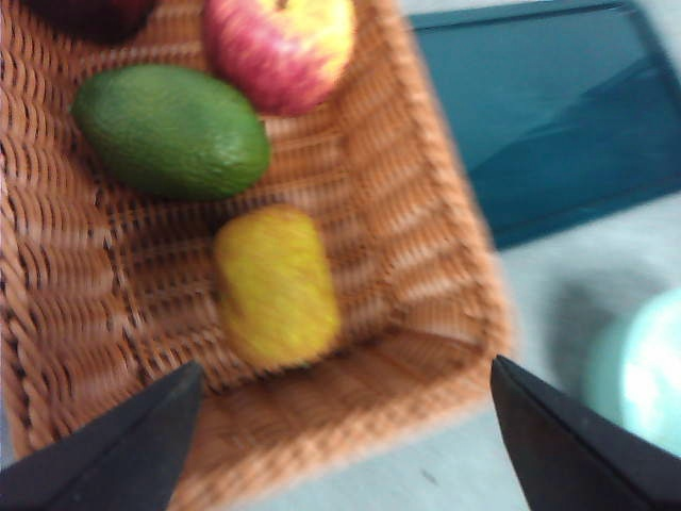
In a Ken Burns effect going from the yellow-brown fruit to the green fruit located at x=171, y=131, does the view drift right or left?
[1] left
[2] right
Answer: 1
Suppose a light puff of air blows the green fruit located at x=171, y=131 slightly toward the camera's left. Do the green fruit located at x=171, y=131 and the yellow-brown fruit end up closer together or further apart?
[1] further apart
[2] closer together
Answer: 1
